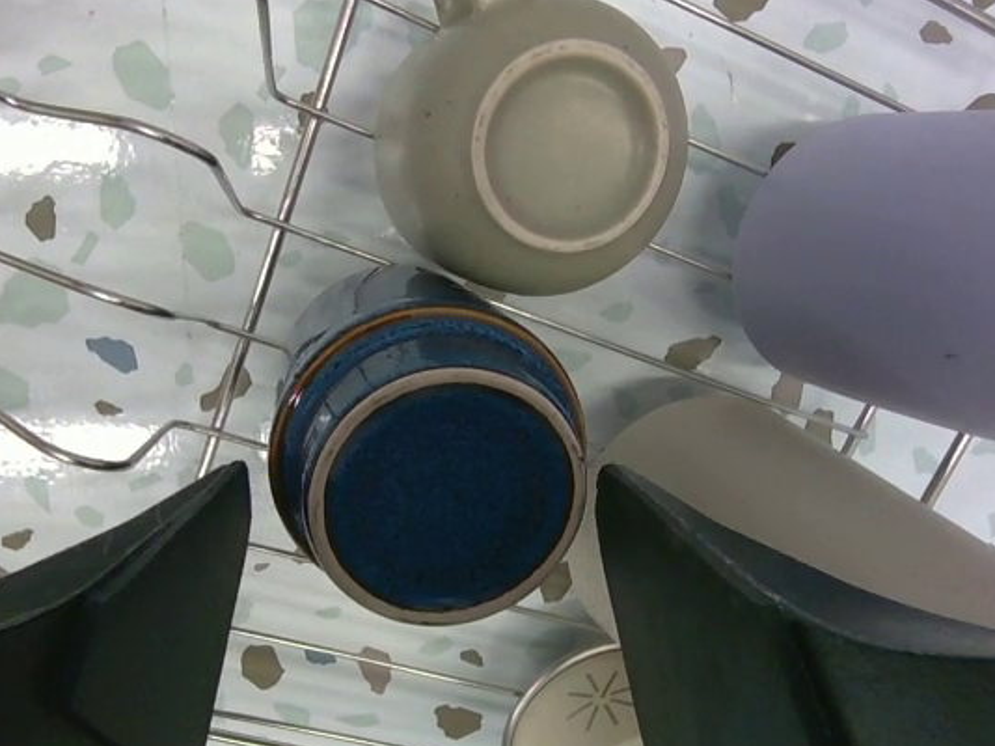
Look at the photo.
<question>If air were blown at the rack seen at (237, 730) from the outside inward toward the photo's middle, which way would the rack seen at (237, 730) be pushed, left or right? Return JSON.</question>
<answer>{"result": "right"}</answer>
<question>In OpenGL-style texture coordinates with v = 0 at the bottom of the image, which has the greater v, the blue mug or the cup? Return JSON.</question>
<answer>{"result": "the cup"}</answer>
